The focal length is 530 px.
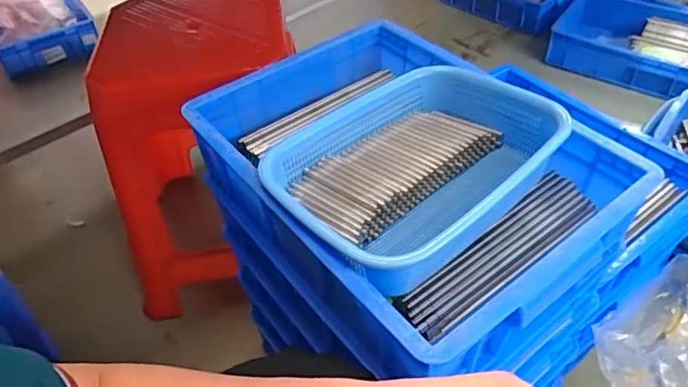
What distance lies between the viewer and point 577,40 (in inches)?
57.14

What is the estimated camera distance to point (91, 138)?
1.236 m

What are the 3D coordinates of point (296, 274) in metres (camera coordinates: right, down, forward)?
(-0.050, 0.085, 0.559)

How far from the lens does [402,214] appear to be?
1.772ft

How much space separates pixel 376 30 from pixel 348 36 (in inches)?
1.58

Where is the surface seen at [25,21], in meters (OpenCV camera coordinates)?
(-0.900, -0.486, 1.498)

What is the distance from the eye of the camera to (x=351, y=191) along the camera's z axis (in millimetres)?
527

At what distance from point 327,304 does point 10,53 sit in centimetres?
140.8

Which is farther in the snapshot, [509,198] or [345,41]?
[345,41]

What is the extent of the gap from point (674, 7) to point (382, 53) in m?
1.260

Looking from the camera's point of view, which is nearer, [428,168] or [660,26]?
[428,168]

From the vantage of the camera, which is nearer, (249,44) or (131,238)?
(249,44)

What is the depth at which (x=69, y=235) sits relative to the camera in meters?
1.148

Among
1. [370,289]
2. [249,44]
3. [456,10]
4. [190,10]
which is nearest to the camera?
[370,289]

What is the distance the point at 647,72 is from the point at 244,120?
118.0cm

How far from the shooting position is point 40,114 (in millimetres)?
1507

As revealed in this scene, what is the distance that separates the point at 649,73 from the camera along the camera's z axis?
4.462ft

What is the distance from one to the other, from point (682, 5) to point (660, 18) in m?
0.065

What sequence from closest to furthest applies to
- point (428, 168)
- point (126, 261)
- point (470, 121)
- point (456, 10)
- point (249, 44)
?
point (428, 168) < point (470, 121) < point (249, 44) < point (126, 261) < point (456, 10)

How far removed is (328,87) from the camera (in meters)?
0.697

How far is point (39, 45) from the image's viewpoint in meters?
1.492

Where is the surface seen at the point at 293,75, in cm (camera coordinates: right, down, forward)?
(-6.2, -14.5, 65.0)

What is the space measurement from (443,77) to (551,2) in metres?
1.173
